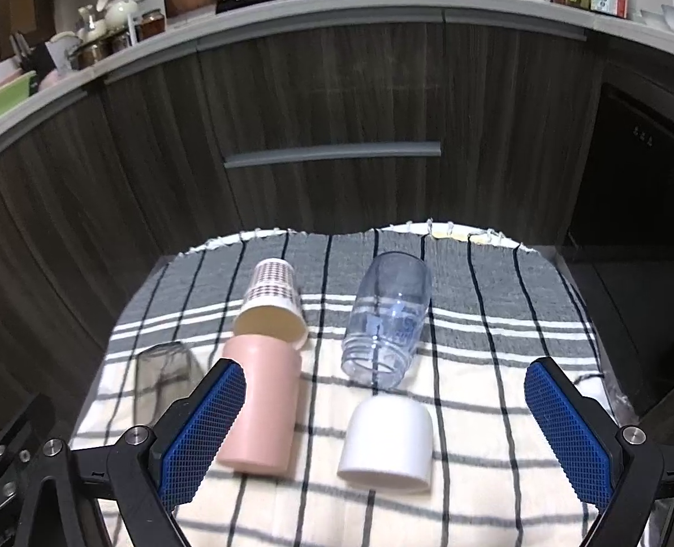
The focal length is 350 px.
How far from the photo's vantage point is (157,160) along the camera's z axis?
0.92 metres

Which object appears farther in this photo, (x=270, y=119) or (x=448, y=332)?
(x=270, y=119)

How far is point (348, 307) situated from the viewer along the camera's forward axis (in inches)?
15.34

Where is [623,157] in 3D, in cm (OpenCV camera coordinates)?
(61.9, -25.7, 53.9)

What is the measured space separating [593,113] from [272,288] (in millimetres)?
859

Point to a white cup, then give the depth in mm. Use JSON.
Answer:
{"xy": [387, 443], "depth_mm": 212}

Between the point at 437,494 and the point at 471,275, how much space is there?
0.26m

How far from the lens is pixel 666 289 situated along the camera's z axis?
43.1 cm

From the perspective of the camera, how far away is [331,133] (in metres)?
0.82

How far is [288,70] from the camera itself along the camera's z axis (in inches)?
28.41

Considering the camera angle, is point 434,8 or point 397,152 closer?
point 434,8

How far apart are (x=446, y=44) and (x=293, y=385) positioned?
0.75 meters

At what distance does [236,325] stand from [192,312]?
0.13 meters

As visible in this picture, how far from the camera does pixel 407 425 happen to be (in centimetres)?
22.3

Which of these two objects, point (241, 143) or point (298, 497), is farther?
point (241, 143)

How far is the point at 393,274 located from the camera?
32.9 cm

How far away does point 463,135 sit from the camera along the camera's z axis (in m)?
0.78

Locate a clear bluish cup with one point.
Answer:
(388, 320)

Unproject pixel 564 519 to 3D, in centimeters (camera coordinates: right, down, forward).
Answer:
(17.0, 20.1, 18.1)
